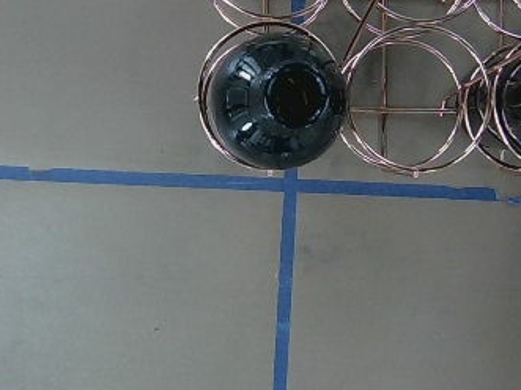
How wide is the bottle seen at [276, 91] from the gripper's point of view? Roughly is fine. 7 cm
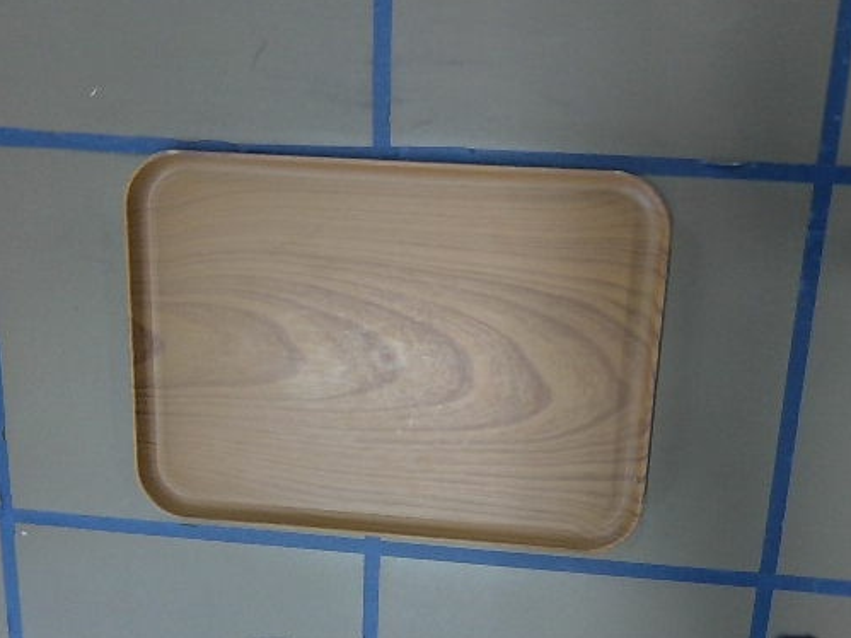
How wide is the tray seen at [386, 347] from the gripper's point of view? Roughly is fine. 31 cm
